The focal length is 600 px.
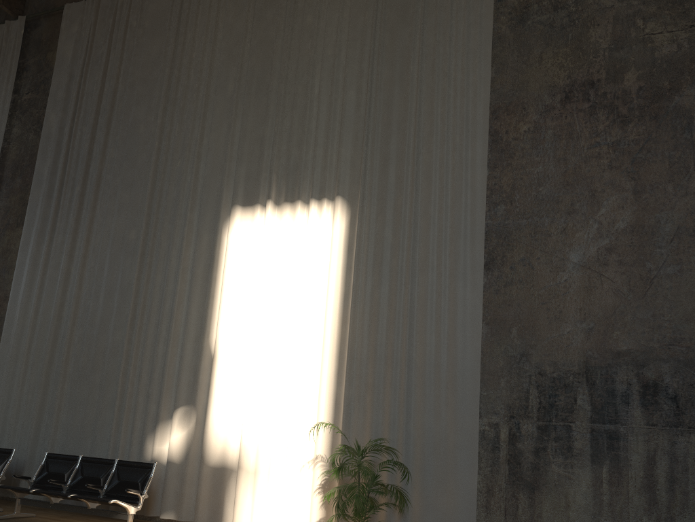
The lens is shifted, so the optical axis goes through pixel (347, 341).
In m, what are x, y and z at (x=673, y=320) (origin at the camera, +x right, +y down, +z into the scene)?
(3.44, -0.22, 6.30)

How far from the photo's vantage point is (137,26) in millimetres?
9963

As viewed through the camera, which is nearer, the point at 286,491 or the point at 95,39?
the point at 286,491

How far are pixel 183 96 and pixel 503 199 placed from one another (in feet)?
17.4

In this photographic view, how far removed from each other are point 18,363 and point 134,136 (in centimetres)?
407

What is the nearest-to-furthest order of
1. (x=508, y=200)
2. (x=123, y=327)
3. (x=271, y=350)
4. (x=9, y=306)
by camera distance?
(x=508, y=200)
(x=271, y=350)
(x=123, y=327)
(x=9, y=306)

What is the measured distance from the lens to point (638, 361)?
250 inches

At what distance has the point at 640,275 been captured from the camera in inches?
256

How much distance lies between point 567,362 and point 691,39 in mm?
3960

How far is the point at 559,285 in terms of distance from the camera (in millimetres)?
6796

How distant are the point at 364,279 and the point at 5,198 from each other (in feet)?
23.8

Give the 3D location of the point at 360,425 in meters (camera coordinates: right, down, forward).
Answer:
(0.16, 1.00, 7.19)

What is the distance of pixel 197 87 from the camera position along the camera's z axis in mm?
9209

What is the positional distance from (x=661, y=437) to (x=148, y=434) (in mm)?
6358

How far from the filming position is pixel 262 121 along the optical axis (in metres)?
8.65

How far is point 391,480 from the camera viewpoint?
689cm

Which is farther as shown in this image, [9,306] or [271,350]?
[9,306]

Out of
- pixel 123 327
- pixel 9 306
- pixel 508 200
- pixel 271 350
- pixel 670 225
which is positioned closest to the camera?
pixel 670 225

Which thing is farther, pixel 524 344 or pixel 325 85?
pixel 325 85

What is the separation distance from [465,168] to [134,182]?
5199 mm

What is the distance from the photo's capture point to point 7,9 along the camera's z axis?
11.2 m

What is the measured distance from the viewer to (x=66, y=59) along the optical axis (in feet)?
34.4

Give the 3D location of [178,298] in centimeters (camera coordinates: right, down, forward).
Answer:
(-241, -61, 852)
